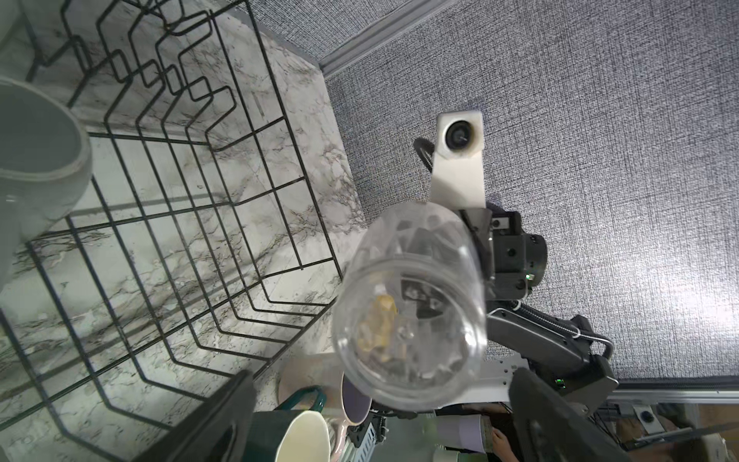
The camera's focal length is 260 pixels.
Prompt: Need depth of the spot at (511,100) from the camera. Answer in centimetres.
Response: Its depth is about 63.2 centimetres.

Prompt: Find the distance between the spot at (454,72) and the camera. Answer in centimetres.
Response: Roughly 66.2 centimetres from the viewpoint.

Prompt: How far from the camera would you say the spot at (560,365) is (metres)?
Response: 0.337 metres.

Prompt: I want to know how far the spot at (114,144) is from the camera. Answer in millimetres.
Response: It's about 256 millimetres away.

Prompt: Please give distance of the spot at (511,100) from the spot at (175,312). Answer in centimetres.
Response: ~75.8 centimetres

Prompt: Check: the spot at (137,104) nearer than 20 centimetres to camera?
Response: no

